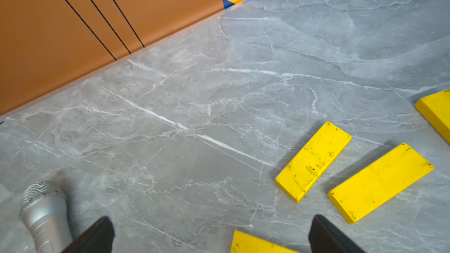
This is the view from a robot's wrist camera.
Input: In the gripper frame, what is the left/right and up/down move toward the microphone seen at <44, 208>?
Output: To line the gripper up with the microphone seen at <44, 208> in its own frame, it should move 0.210 metres left and 0.129 metres down.
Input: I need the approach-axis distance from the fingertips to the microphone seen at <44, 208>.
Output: 0.113 metres more.
